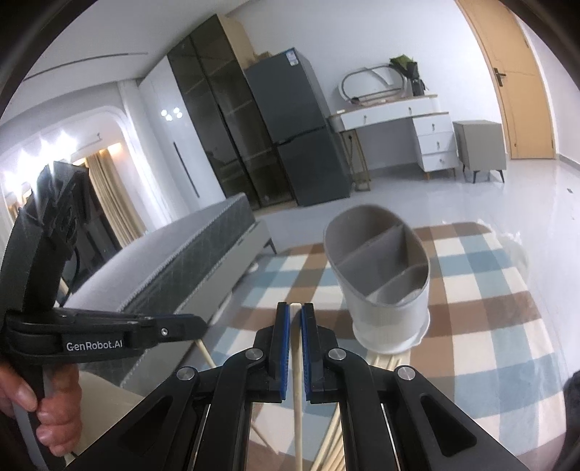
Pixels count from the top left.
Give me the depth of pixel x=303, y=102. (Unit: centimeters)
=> About 147.1 cm
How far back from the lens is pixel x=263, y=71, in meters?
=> About 1.381 m
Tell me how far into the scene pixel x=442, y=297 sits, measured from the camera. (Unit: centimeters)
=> About 30.1 cm
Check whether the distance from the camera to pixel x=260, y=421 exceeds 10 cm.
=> Yes
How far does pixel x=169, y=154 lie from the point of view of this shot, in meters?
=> About 2.244 m
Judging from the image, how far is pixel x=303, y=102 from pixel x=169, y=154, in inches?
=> About 70.8 in
